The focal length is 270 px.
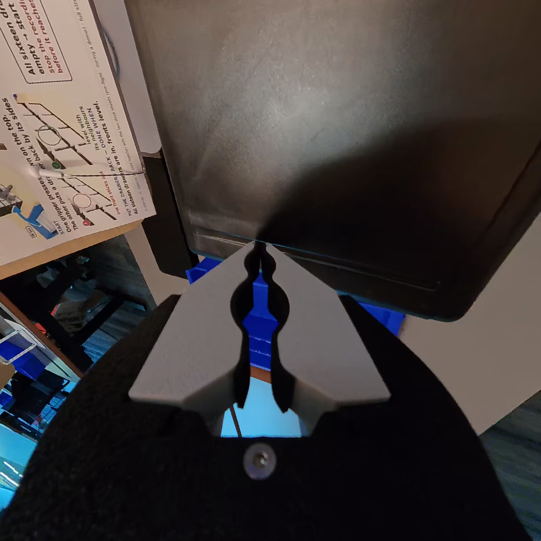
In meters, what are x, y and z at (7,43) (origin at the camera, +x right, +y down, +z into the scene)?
(-0.198, -0.170, 0.202)

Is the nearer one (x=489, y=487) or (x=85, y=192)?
(x=489, y=487)

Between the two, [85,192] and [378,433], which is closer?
[378,433]

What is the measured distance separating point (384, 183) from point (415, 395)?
3.04 inches

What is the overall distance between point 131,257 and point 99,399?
2.11 metres

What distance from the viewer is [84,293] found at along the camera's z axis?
2.60m

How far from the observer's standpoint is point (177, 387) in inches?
2.58

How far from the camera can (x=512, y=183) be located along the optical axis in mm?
94

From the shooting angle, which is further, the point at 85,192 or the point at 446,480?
the point at 85,192

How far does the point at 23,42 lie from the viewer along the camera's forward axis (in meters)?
0.21

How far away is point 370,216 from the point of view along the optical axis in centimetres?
11.9

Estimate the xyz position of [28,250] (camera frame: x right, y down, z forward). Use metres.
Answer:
(-0.252, -0.019, 0.276)

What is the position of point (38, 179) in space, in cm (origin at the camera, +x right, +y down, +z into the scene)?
(-22.1, -8.5, 25.4)

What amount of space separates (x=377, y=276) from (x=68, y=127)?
11.54 inches

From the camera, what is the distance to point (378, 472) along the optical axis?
1.92 inches

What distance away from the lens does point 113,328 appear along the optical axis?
118.59 inches

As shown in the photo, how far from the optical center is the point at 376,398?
0.214 ft

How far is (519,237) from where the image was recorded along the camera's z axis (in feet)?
0.35

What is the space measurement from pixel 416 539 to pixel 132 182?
34.0 centimetres

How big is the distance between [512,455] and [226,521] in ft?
8.28

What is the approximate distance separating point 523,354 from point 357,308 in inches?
17.94
